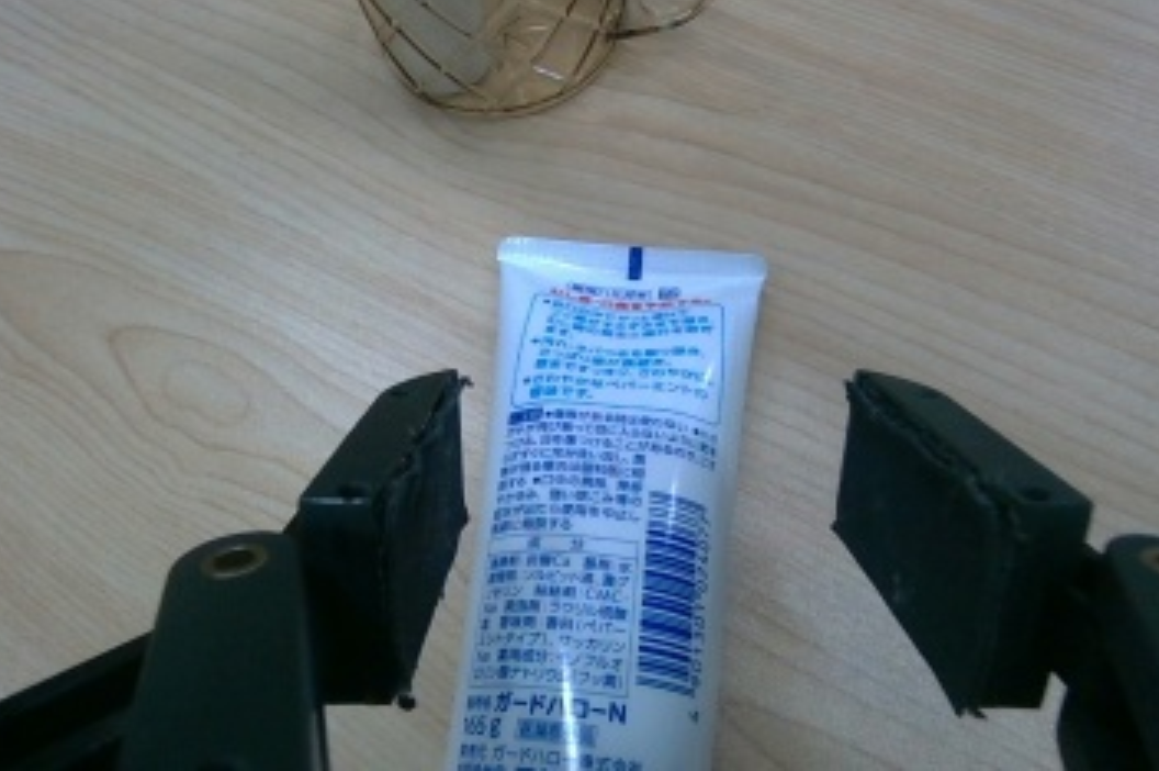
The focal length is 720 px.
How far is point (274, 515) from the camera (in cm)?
15.3
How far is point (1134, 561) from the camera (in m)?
0.064
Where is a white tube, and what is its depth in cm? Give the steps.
Position in the image: (610, 489)
Edges: (489, 500), (728, 525)
Size in the image = √((728 - 489)² + (525 - 500)²) = 240 px
Actual size ≈ 4.4 cm
Distance from the camera = focal length · actual size / size in the image = 720 · 4.4 / 240 = 13.2 cm
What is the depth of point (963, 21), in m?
0.202
